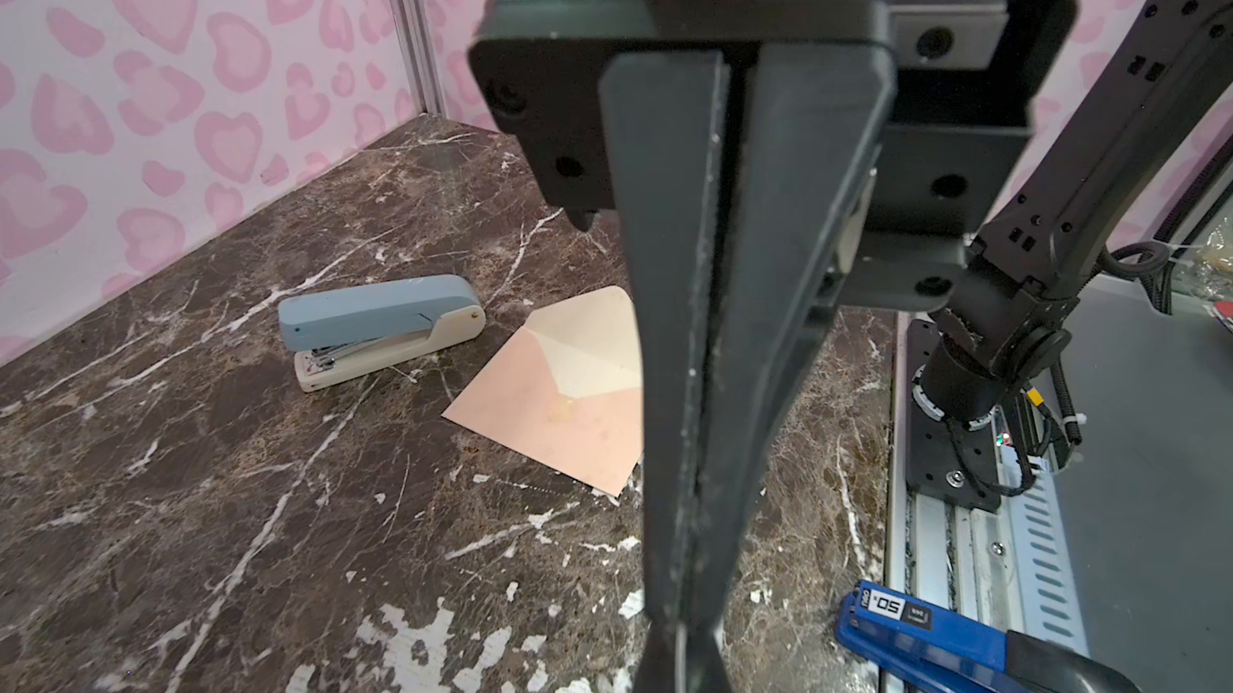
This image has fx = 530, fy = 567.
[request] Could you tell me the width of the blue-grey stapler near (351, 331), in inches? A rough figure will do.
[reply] approx. 3 in
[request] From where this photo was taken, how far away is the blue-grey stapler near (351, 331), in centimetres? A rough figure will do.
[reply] approx. 42 cm
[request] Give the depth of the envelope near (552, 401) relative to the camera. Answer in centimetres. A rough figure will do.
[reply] approx. 45 cm
